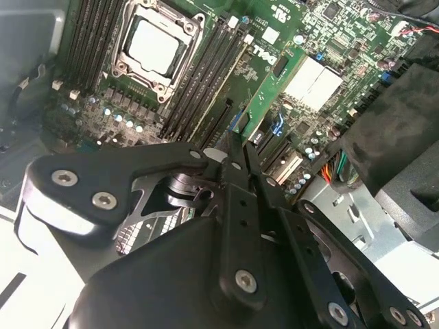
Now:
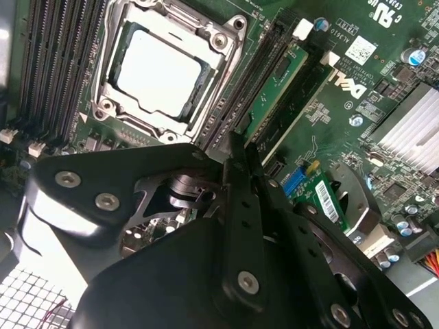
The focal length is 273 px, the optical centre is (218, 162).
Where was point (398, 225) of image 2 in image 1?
[306, 151]
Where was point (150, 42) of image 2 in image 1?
[149, 27]
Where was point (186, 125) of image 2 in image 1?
[170, 80]
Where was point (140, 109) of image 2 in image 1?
[142, 69]
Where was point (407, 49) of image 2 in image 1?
[295, 35]
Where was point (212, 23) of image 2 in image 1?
[184, 17]
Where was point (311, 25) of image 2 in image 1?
[237, 20]
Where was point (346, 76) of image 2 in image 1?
[264, 50]
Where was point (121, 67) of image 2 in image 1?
[131, 42]
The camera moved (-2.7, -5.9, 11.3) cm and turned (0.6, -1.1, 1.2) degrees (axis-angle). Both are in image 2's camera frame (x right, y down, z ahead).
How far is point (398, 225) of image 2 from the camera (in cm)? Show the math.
In image 1: (306, 151)
Lens distortion: small
Corrected for the turn = (306, 151) rotated by (-0.6, 1.1, -1.2) degrees = (312, 152)
Parallax in x = 312 - 398 = -86 px
Pixels from centre = 312 - 218 = 94 px
Depth = (focal length * move right - pixels from centre * move ahead) / parallax = (273 * (-2.7) - 94 * 11.3) / (-86) = (-737.1 - 1062.2) / (-86) = -1799.3 / (-86) = 20.9 cm
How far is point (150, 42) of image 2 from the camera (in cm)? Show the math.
In image 1: (149, 27)
Lens distortion: small
Corrected for the turn = (149, 27) rotated by (-0.6, 1.1, -1.2) degrees = (152, 33)
Parallax in y = 33 - 42 = -9 px, too small to triangulate
Depth ~ 15.4 cm
